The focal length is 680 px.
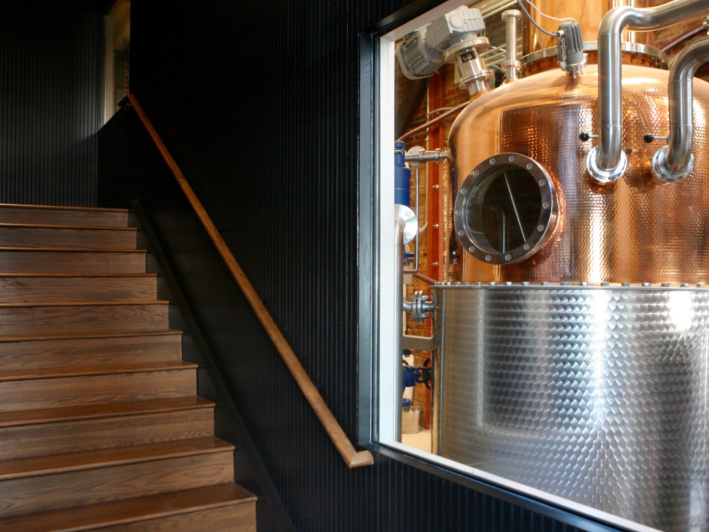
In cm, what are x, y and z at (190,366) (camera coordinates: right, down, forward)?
(-80, 49, 332)

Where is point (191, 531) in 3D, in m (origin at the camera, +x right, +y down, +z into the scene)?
(-0.61, 1.00, 2.53)

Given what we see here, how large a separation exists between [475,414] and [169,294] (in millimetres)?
2200

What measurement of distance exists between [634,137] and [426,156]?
0.91 meters

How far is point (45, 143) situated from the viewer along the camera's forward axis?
20.4ft

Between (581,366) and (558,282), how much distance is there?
26 cm

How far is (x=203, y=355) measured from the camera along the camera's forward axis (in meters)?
3.34

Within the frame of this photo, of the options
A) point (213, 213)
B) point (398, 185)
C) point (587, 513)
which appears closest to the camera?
point (587, 513)

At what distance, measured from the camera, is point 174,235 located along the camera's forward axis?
391 centimetres

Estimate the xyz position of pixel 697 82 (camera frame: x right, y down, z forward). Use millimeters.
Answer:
(1073, -573, 2140)

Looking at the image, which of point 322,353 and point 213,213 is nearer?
point 322,353

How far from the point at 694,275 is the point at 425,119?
10.2ft

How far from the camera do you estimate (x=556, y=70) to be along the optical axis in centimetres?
222

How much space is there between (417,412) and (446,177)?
117 centimetres

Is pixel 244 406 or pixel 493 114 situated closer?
pixel 493 114

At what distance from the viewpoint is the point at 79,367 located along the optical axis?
3.22 metres

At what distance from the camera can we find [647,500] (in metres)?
1.87

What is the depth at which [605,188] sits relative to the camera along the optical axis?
2.02 meters

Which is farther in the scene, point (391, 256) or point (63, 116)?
point (63, 116)

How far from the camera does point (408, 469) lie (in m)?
1.98

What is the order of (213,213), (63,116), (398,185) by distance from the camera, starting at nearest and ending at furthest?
(398,185) < (213,213) < (63,116)

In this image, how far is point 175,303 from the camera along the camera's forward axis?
3.70 meters

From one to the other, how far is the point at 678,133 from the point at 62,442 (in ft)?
8.25
